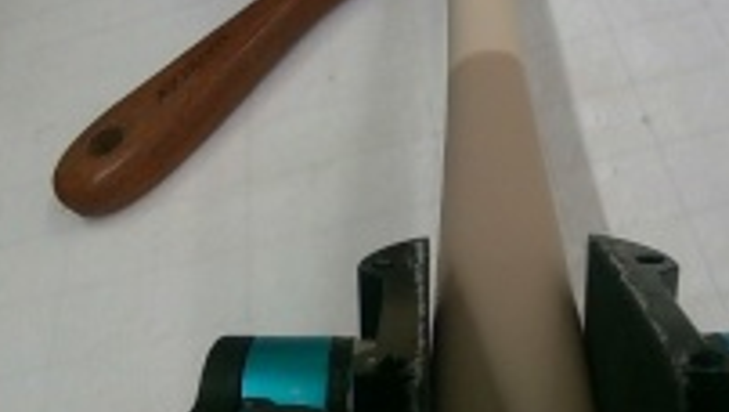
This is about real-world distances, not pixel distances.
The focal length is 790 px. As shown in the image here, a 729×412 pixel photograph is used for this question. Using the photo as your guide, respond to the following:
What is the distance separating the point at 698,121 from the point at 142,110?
5.30 inches

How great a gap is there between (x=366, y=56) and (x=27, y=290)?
10.4 centimetres

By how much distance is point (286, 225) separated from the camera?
0.185 metres

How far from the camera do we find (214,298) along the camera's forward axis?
17.7 centimetres

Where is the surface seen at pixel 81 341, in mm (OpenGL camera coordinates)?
(-64, -31, -181)

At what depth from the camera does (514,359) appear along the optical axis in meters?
0.079

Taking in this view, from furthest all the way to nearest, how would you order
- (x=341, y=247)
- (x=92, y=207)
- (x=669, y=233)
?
1. (x=92, y=207)
2. (x=341, y=247)
3. (x=669, y=233)

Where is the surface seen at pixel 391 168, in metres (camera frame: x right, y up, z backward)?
(0.007, 0.009, -0.186)

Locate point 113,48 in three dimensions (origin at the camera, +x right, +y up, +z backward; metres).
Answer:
(-0.075, 0.047, -0.248)

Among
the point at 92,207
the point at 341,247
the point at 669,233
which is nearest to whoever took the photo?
the point at 669,233

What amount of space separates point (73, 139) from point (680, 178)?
0.147m

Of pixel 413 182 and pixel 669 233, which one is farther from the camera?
pixel 413 182

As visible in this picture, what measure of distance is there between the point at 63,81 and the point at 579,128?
0.509ft

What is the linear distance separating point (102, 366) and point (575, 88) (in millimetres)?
125

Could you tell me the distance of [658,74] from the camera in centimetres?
18.0

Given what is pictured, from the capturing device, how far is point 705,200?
0.156 m

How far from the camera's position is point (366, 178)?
7.34 inches

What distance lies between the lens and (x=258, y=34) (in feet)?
0.708

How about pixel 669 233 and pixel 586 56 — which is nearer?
pixel 669 233

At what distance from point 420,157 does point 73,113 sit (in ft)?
0.355

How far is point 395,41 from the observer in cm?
21.4

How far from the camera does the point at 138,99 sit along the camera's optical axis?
0.686 ft

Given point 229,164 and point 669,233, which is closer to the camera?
point 669,233
